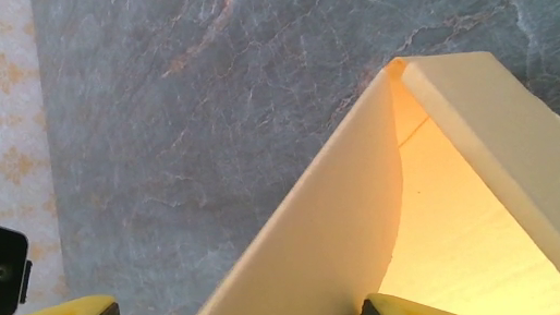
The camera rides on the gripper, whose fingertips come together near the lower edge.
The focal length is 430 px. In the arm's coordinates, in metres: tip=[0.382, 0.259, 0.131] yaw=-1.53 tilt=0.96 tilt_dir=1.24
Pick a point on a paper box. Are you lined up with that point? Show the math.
Paper box: pixel (447, 173)
Spot straight below the gripper: (471, 221)
Error right in the image: about -0.009 m
Error up in the image: about 0.017 m
Image right, in the arm's axes = (cos(yaw), sin(yaw)) = (cos(-1.53), sin(-1.53)) = (0.041, -0.999)
Image up, in the arm's axes = (-sin(yaw), cos(yaw)) = (0.999, 0.041)
Move = error right * image right + error up * image up = -0.009 * (0.041, -0.999) + 0.017 * (0.999, 0.041) = (0.017, 0.010) m
New position = tip + move = (0.382, 0.259) + (0.017, 0.010) = (0.399, 0.269) m
Distance to move = sqrt(0.017^2 + 0.010^2) = 0.01972 m
Lined up (within 0.02 m)? 0.01972 < 0.02, so yes
